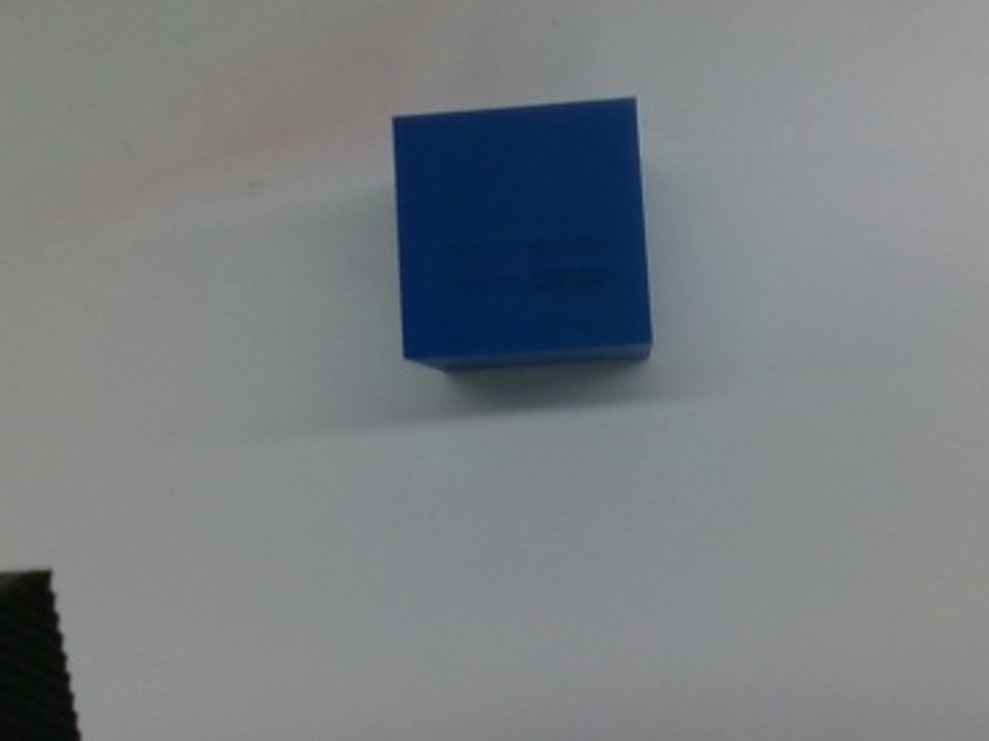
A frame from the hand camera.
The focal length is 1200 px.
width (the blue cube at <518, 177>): 0.05 metres
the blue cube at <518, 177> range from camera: 0.24 metres
